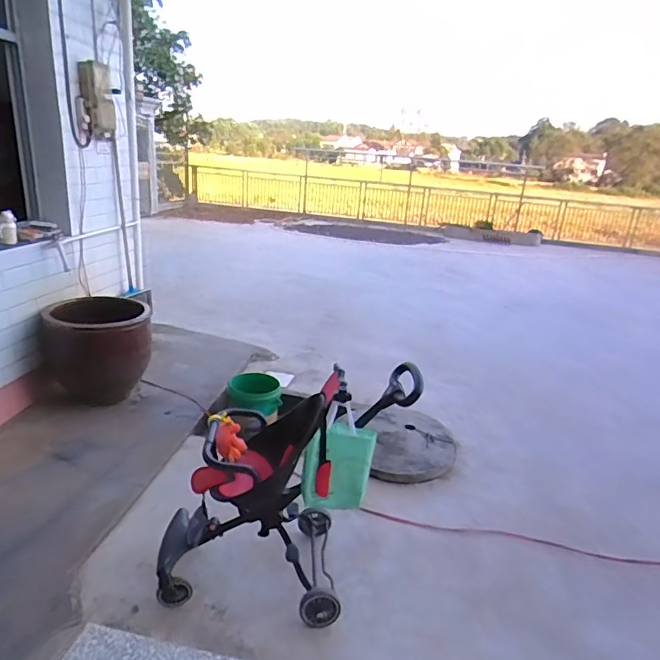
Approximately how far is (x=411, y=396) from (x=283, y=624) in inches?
37.53

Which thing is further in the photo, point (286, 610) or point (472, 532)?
point (472, 532)

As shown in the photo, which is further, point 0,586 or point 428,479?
point 428,479

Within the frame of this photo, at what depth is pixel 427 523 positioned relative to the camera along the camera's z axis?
7.881 feet

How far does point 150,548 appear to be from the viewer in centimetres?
205.9

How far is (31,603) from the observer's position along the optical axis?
5.996 feet

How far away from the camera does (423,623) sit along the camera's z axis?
74.45 inches

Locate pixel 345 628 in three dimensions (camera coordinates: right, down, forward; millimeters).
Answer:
(56, 1102, 1818)

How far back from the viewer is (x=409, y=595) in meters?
1.960

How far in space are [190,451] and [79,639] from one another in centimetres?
112.3

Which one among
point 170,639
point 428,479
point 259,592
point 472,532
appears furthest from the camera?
point 428,479

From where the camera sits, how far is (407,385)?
72.32 inches

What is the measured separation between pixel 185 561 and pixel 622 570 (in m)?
1.758

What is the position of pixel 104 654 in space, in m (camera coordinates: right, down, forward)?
(-0.718, 1.034, 1.570)

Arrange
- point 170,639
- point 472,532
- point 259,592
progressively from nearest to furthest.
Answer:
point 170,639
point 259,592
point 472,532

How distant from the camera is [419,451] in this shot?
9.299ft

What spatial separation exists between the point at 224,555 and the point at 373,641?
675mm

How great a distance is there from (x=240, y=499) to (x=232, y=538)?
17.17 inches

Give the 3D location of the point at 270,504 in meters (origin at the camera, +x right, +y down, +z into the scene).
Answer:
(-0.220, 0.643, 1.814)

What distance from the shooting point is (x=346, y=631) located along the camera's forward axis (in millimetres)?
1810

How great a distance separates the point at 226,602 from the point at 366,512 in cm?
73.4

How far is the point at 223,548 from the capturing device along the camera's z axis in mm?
2091

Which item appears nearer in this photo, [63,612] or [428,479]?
[63,612]
